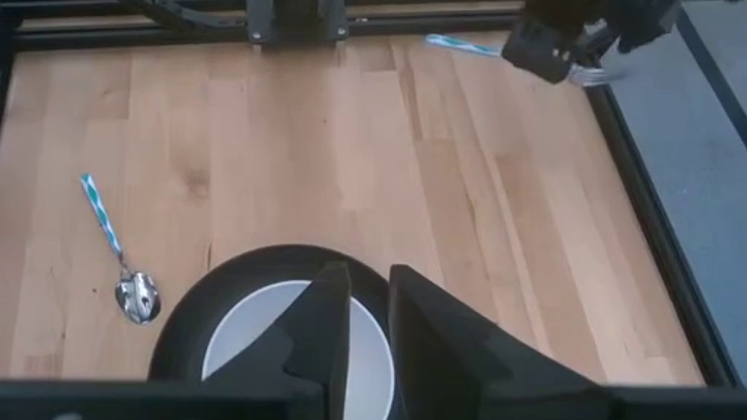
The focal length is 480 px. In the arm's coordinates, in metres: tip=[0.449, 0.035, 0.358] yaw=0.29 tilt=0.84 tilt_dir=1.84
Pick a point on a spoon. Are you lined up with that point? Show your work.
Spoon: at (137, 292)
Spot straight below the gripper: (324, 416)
Error right in the image ≈ -0.186 m
Error up in the image ≈ 0.110 m
Image right, in the arm's axes = (cos(yaw), sin(yaw)) = (cos(0.29), sin(0.29)) = (0.958, 0.286)
Image up, in the arm's axes = (-sin(yaw), cos(yaw)) = (-0.286, 0.958)
Move = error right × image right + error up × image up = -0.186 × (0.958, 0.286) + 0.110 × (-0.286, 0.958) = (-0.210, 0.052) m
New position = tip + move = (0.449, 0.035) + (-0.210, 0.052) = (0.239, 0.087) m
Distance to move = √((-0.210)² + 0.052²) = 0.216 m
Lined up (within 0.02 m)? 0.216 ≥ 0.02, so no
